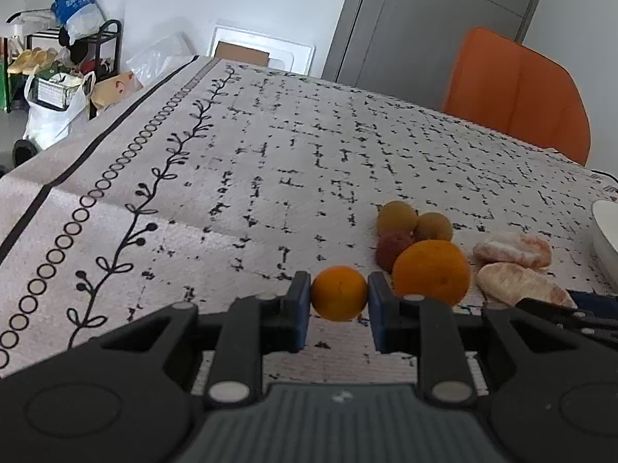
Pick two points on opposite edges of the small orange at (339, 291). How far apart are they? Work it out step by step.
Physical span ~ 2.0 cm
Edge pixels: (339, 266), (339, 321)
Apparent span = 321 - 266 = 55 px
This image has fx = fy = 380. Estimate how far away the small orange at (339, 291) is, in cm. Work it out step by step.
Depth = focal length * physical span / apparent span = 380 * 2.0 / 55 = 13.8 cm
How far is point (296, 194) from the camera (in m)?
0.258
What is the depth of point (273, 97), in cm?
40.9
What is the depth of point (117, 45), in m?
1.497
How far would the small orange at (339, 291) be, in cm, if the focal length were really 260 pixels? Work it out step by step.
Depth = focal length * physical span / apparent span = 260 * 2.0 / 55 = 9.5 cm
